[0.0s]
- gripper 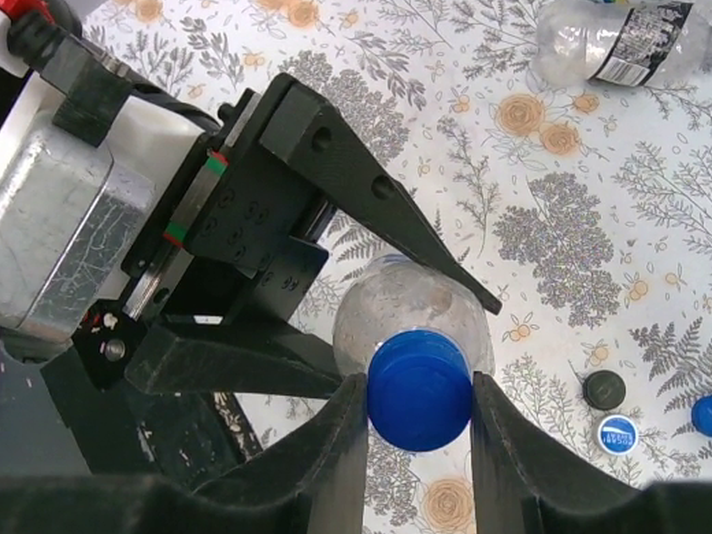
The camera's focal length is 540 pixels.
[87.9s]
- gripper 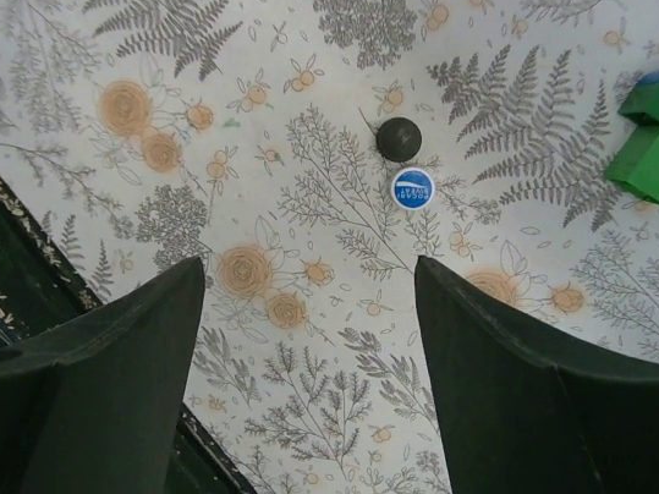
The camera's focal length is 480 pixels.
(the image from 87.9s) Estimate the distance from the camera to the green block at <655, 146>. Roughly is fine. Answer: about 28 centimeters
